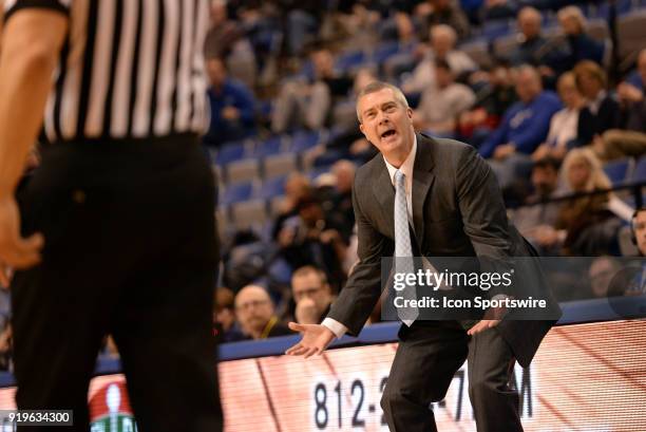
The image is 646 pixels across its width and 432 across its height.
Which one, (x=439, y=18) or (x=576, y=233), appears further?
(x=439, y=18)

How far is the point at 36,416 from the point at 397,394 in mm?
3849

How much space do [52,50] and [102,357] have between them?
760 cm

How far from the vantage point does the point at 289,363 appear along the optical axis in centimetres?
960

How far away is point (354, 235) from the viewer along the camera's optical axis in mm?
15767

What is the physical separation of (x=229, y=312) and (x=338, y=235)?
209cm

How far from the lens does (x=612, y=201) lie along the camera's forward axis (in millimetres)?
13008

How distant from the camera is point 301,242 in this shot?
53.4 ft

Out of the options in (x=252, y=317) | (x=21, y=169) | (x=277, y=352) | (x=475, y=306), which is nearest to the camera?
(x=21, y=169)

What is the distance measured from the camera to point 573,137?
15915 mm

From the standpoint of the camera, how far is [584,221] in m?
13.1

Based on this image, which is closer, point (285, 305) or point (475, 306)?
point (475, 306)

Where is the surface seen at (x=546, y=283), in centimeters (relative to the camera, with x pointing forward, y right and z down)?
(817, 90, 27)

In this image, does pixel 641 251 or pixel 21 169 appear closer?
pixel 21 169

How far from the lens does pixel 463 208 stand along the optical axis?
26.0ft

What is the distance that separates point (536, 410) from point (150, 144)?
4814 millimetres

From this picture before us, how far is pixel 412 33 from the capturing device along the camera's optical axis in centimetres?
2427

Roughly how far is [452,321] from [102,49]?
13.7 ft

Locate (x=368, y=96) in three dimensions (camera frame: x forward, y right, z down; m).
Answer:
(8.40, 0.19, -0.50)

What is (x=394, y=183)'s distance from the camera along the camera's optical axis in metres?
8.34

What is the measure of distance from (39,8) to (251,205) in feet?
58.8

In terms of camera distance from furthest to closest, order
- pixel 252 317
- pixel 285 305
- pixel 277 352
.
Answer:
pixel 285 305
pixel 252 317
pixel 277 352

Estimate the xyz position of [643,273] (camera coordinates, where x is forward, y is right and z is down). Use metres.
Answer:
(9.14, 1.45, 0.26)
